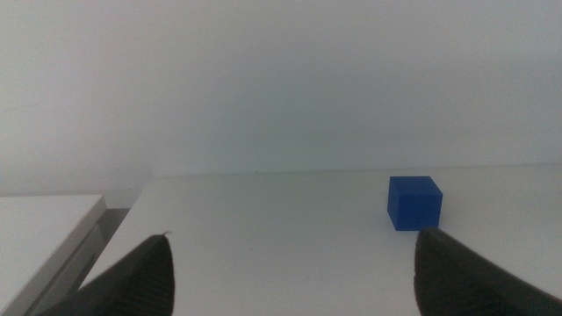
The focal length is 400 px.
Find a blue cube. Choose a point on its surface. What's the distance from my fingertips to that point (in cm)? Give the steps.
Where the fingertips would meet: at (293, 261), depth ≈ 11.9 cm
Blue cube: at (414, 192), depth ≈ 46.3 cm
Forward = object depth − fingertip depth = 46.3 − 11.9 = 34.4 cm
Right of the fingertips ≈ 15.2 cm
Down from the fingertips ≈ 0.9 cm
Straight-line distance = √(forward² + right² + down²) = √(34.4² + 15.2² + 0.9²) = 37.6 cm
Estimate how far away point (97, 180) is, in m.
0.655
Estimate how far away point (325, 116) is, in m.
0.615
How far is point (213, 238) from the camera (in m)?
0.486
